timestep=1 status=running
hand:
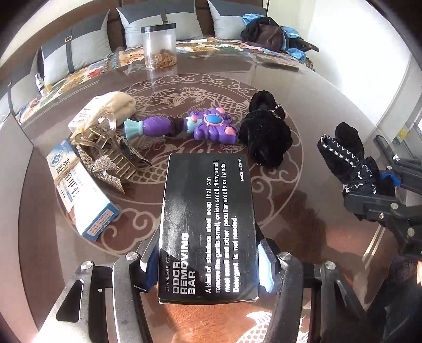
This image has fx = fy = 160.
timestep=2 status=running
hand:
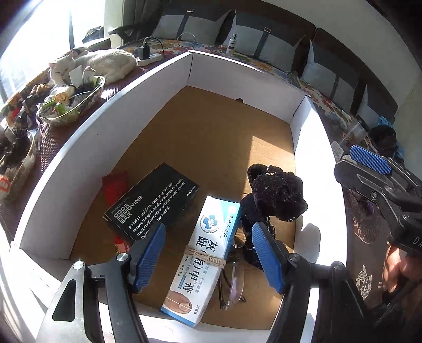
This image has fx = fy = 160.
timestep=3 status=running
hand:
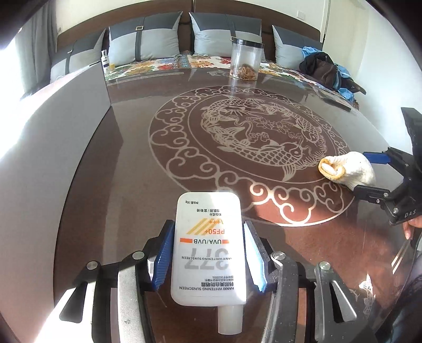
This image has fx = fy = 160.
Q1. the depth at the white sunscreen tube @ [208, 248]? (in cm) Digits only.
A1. 9.5

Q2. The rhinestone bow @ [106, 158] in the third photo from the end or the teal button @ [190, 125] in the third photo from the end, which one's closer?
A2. rhinestone bow

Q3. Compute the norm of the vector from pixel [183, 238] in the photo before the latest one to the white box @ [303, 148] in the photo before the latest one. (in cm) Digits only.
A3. 27.5

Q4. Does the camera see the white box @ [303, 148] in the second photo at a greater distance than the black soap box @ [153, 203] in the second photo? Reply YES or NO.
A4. YES

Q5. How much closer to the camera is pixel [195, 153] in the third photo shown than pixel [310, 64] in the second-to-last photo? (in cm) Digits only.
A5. 64.3

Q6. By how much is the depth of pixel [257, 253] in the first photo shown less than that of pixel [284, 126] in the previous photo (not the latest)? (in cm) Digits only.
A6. 27.5

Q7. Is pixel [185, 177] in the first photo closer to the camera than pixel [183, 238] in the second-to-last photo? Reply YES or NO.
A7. YES

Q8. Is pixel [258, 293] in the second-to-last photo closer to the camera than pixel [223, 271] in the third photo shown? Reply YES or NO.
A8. NO

